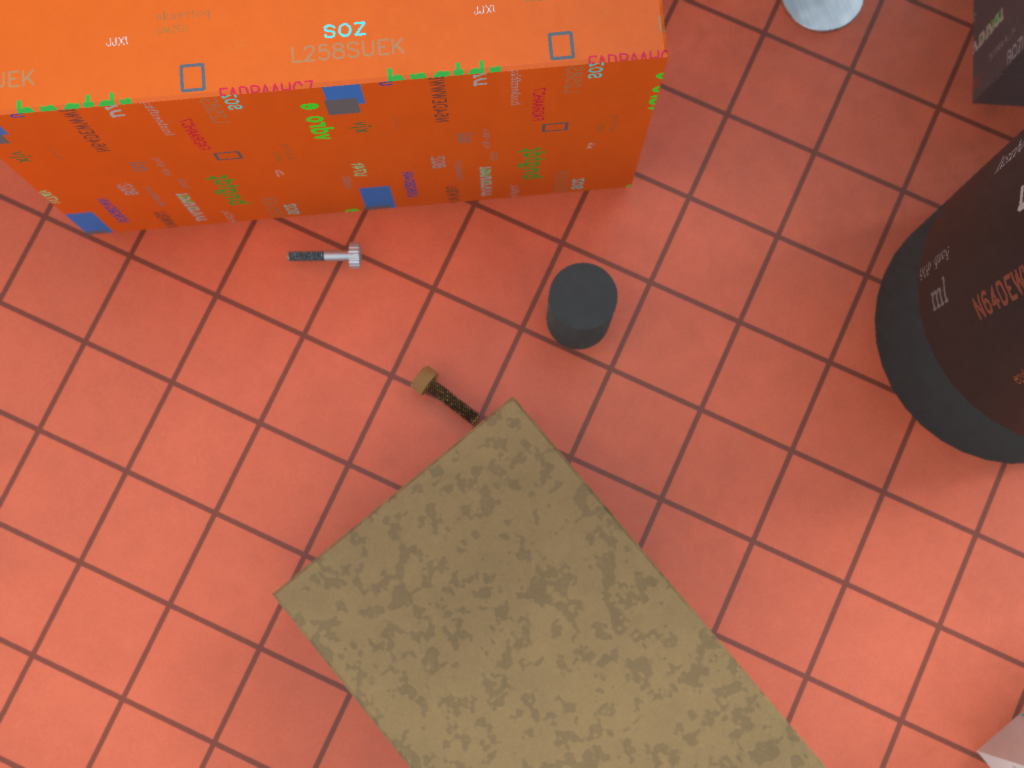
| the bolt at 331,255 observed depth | 36.6 centimetres |
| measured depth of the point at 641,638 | 31.9 centimetres |
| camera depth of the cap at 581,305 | 34.1 centimetres |
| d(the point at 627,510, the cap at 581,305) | 5.9 centimetres |
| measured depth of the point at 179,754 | 34.9 centimetres |
